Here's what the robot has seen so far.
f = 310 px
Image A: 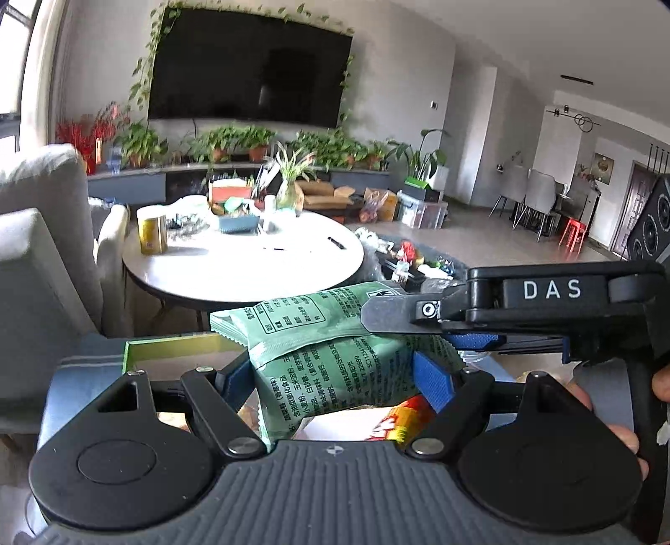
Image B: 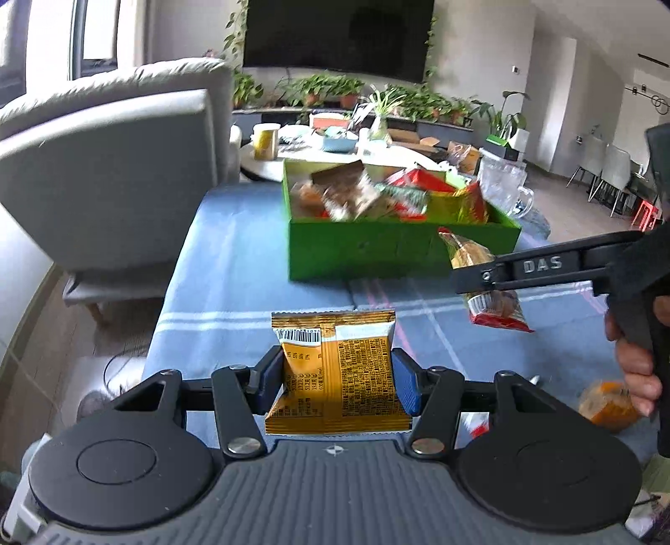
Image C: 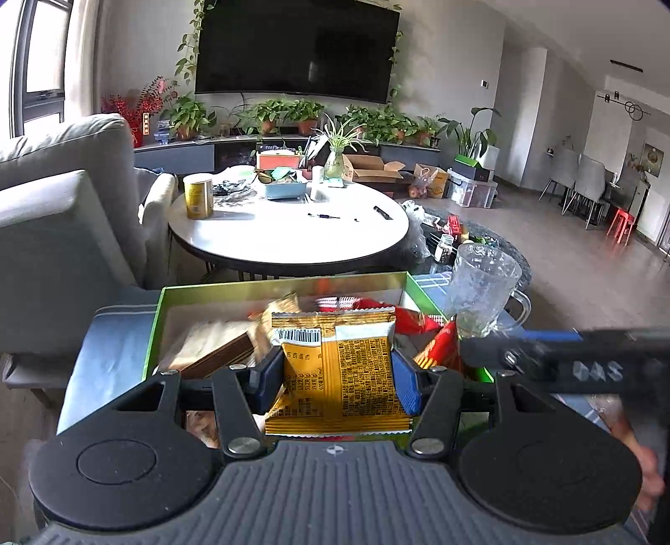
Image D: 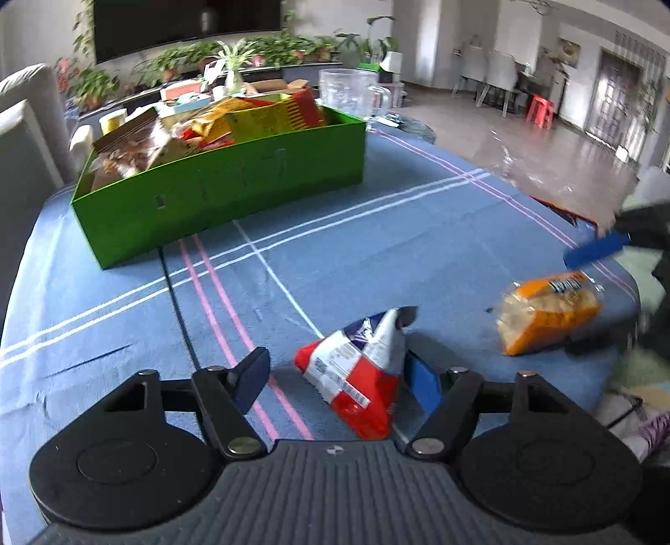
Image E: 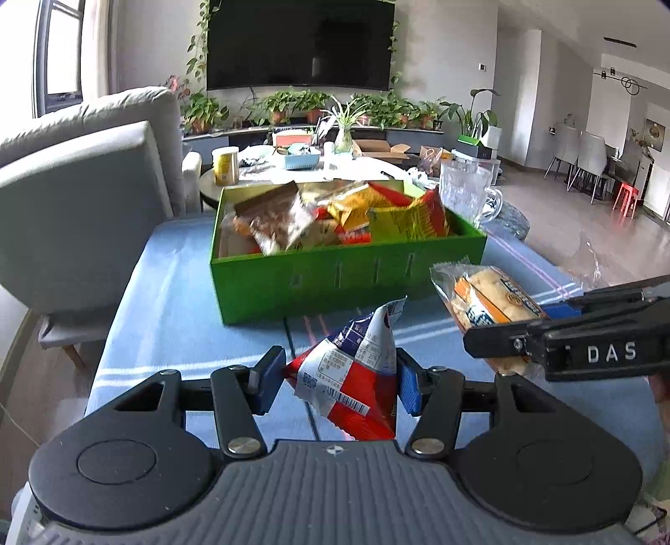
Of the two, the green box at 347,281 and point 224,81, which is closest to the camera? The green box at 347,281 and point 224,81 differ in depth, and the closer of them is the green box at 347,281.
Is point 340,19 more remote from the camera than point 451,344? Yes.
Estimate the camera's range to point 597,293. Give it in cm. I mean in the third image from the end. Measured from the camera, point 597,293 is 173.3 centimetres away.
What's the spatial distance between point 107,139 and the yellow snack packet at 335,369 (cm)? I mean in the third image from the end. As the crow flies, point 107,139 to the yellow snack packet at 335,369 is 47.1 centimetres.
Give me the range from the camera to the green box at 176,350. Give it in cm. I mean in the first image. The range from the camera to the green box at 176,350 is 26.9 centimetres.
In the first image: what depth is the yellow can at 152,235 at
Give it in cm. Along the camera's viewing axis, the yellow can at 152,235 is 72.9 centimetres out.
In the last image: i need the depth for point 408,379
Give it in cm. By my estimate, point 408,379 is 11.1 centimetres from the camera.
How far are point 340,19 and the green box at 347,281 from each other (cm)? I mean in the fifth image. The distance separating point 340,19 and the green box at 347,281 is roughly 276.7 centimetres.
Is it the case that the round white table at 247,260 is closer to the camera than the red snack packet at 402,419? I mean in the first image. No.
